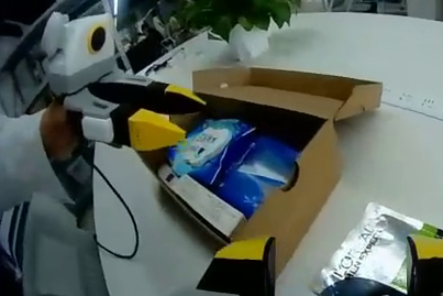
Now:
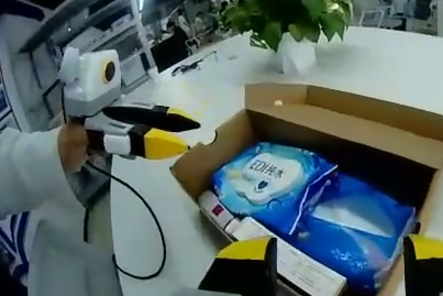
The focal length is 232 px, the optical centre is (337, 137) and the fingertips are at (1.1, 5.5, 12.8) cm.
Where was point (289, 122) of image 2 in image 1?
[223, 97]
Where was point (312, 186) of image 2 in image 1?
[234, 146]
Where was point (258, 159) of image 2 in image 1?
[204, 132]
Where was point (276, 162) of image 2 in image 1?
[214, 132]
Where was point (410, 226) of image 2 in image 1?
[293, 167]
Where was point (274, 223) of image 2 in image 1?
[203, 177]
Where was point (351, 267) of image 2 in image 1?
[254, 209]
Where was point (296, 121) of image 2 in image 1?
[228, 96]
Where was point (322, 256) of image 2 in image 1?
[234, 201]
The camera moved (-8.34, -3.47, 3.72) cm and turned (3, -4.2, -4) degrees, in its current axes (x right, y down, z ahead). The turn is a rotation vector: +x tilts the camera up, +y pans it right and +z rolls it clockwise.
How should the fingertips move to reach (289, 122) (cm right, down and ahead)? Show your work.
In image 1: (223, 97)
Lens distortion: too large to triangulate
Depth: about 29.1 cm
Right of the camera = (x - centre x) * depth / focal length = (289 - 337) * 29.1 / 232 = -6.0 cm
Down from the camera = (y - centre y) * depth / focal length = (122 - 137) * 29.1 / 232 = -1.9 cm
From the fingertips = (right, down, depth) - fingertips = (-6.0, -1.9, 29.1) - (1.1, 5.5, 12.8) = (-7.1, -7.4, 16.3) cm
Between the fingers? no
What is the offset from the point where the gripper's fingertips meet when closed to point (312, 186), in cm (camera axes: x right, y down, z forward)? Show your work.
In image 1: (234, 146)
Lens distortion: too large to triangulate
Depth: about 23.3 cm
Right of the camera: about -2.5 cm
Down from the camera: about 5.1 cm
From the fingertips = (right, down, depth) - fingertips = (-2.5, 5.1, 23.3) - (1.1, 5.5, 12.8) = (-3.6, -0.4, 10.5) cm
Between the fingers? no
